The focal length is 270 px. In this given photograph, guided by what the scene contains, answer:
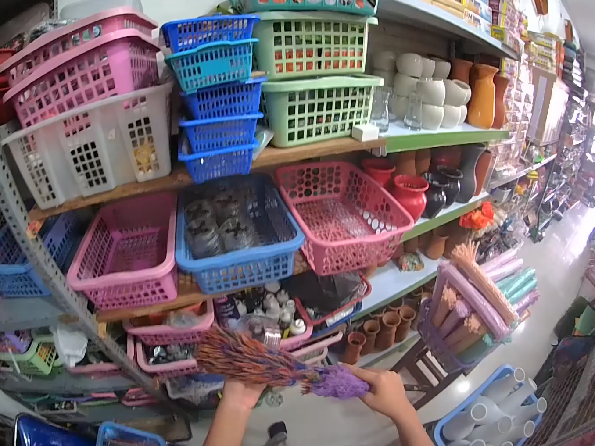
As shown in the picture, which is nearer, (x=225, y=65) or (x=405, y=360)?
(x=225, y=65)

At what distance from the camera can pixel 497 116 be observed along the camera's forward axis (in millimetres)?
843

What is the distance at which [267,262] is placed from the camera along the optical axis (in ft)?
2.14

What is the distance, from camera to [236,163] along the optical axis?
42.6 cm

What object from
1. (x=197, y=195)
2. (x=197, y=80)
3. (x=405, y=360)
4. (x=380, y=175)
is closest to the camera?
(x=197, y=80)

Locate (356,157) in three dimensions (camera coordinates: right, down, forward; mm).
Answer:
(231, -252, 1006)

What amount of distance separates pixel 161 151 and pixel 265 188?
0.53m

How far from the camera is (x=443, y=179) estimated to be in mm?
947

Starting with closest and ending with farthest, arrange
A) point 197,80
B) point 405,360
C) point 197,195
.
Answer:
point 197,80 → point 197,195 → point 405,360

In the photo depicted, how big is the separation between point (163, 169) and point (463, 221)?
4.150 ft

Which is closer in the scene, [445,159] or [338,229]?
[338,229]

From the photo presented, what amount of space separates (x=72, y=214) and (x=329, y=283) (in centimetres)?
88.6

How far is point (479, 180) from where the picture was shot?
1.07 meters

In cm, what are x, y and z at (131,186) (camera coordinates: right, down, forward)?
(-29.9, -6.4, 41.7)

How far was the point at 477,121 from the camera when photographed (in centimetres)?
84.9

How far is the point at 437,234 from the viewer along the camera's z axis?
4.258 feet

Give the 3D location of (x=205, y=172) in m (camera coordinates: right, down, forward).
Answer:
(-0.150, -0.082, 0.413)

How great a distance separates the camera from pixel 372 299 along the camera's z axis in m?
1.07

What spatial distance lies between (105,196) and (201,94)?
10.41 inches

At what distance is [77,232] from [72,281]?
0.30 metres

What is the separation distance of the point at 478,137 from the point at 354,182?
0.58 metres

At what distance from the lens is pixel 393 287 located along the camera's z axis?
1150 millimetres
